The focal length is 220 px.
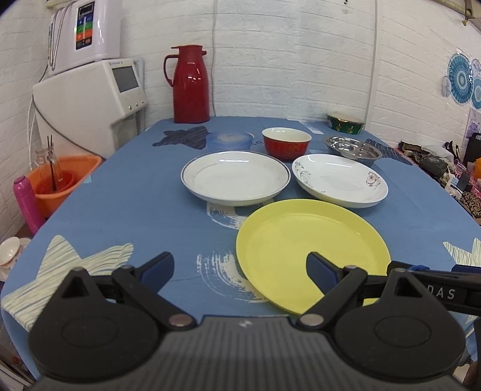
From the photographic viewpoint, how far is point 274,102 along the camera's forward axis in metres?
0.834

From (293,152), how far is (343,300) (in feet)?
1.329

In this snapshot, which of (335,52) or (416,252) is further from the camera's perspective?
(335,52)

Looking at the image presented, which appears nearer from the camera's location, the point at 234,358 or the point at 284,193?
the point at 234,358

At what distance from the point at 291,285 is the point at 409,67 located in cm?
112.2

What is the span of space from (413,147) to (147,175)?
4.001ft

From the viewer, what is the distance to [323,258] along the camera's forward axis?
0.408 ft

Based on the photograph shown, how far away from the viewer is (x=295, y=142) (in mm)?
428

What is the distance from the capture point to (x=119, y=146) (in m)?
0.703

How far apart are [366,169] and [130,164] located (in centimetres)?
49.9

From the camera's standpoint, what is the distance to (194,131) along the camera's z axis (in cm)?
64.8

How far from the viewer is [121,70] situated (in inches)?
23.33

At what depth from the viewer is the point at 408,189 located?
0.401 m

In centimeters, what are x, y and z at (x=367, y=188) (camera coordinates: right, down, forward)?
(22.3, -2.2, 37.7)

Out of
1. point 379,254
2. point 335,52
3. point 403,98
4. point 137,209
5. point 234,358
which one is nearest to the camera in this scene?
point 234,358

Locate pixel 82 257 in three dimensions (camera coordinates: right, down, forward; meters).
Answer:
(-0.207, 0.072, 0.218)

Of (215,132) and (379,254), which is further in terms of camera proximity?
(215,132)

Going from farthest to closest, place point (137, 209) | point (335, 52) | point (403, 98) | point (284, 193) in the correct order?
point (403, 98) → point (335, 52) → point (284, 193) → point (137, 209)

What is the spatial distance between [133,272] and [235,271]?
149 mm

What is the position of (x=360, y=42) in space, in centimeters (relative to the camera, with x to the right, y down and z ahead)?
(46.9, -65.6, 67.6)

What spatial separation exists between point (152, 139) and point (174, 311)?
2.046ft

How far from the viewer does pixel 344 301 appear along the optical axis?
69 millimetres

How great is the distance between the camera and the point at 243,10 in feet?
2.046
